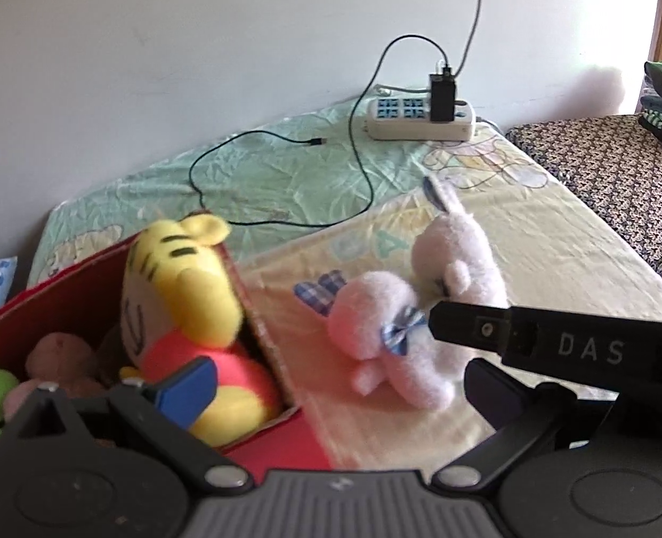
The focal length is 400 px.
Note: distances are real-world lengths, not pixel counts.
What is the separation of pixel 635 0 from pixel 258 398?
1.334 meters

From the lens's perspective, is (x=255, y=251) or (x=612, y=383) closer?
(x=612, y=383)

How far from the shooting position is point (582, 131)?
0.796m

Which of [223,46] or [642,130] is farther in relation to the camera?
[642,130]

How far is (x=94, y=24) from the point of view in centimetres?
42.9

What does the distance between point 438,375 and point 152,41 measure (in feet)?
1.941

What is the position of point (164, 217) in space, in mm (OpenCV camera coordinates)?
(-231, -70, 515)

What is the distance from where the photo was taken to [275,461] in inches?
7.90

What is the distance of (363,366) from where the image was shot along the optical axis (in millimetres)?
303

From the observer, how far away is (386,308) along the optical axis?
0.955ft

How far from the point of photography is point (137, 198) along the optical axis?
0.560m

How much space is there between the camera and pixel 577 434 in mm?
79

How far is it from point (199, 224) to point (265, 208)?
256 mm

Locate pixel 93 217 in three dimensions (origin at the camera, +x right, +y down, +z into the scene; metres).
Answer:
(-0.375, -0.079, 0.542)

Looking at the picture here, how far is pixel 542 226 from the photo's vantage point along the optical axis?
0.420 metres

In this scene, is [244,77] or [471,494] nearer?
[471,494]

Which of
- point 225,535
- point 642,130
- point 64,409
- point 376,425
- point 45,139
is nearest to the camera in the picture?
point 225,535

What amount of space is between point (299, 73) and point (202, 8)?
0.672 feet

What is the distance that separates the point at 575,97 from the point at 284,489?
1174 millimetres

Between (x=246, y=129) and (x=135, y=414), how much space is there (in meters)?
0.646

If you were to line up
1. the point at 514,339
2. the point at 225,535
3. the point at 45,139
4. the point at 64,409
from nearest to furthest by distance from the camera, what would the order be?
the point at 225,535
the point at 64,409
the point at 514,339
the point at 45,139

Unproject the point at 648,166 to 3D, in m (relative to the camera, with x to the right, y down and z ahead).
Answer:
(0.744, -0.241, 0.688)

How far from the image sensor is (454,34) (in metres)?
0.652
